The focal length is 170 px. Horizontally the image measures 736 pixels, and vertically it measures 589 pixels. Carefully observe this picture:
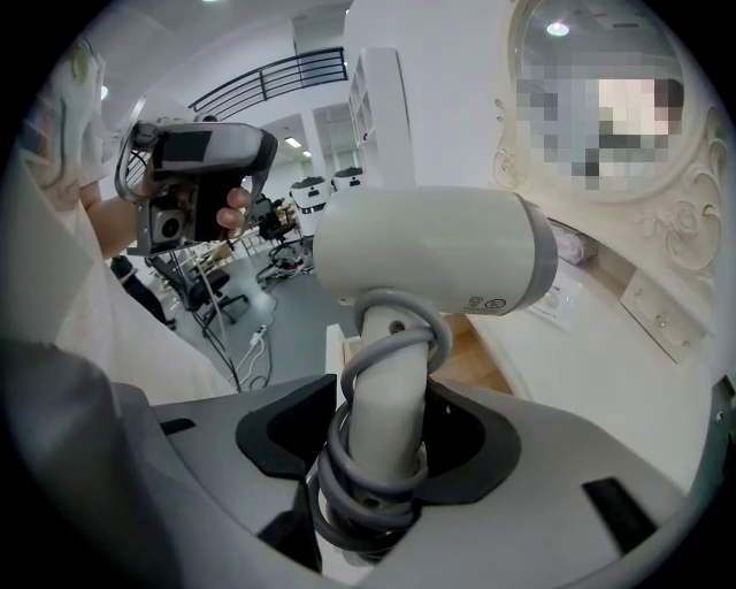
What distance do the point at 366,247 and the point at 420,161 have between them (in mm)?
1335

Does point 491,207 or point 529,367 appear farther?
point 529,367

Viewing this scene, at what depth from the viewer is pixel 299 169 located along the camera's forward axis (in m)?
3.244

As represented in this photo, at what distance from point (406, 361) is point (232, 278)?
312.3 centimetres

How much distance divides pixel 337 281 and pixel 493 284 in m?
0.086

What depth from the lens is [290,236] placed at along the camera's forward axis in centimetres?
290.8

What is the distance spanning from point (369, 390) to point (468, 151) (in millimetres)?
891

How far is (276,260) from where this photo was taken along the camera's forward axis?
208.2cm

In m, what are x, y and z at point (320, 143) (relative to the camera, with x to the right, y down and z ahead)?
(-0.981, -2.667, 2.466)

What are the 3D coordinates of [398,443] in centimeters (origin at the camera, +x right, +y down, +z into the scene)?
(1.2, 7.6, 7.1)

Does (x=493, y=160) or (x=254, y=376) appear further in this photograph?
(x=254, y=376)

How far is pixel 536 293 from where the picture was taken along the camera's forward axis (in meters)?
0.081

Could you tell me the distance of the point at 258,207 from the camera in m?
2.472

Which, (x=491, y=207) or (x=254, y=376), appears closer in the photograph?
(x=491, y=207)

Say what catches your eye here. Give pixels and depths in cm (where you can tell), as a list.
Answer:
- grey cord (397, 346)
- white hair dryer (437, 254): 8.3 cm

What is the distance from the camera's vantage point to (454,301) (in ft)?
0.308

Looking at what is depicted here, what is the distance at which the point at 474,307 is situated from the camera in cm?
9.4

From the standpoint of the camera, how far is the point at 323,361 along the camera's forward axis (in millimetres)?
1036
